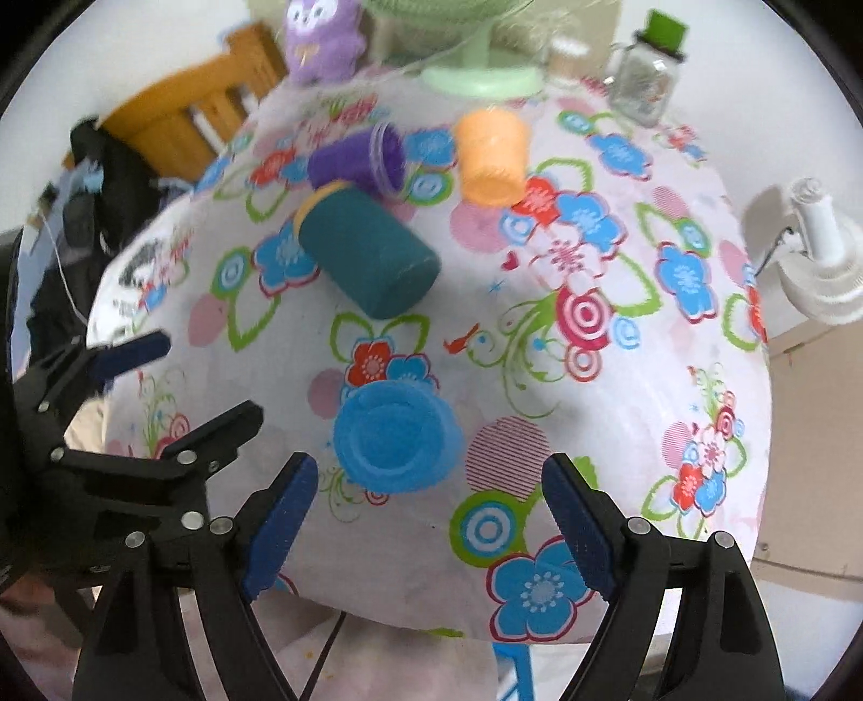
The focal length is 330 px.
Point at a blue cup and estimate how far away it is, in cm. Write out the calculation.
Pixel: (396, 434)
Edges: (336, 456), (454, 415)
Apparent size = √((454 - 336)² + (456 - 415)²) = 125 px
Real size ≈ 6.0 cm
Distance from the camera = focal length · real size / apparent size = 330 · 6.0 / 125 = 15.8 cm
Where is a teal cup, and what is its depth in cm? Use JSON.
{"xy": [370, 262], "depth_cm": 20.3}
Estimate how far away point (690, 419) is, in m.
0.206
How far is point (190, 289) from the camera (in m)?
0.277
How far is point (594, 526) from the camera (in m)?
0.074
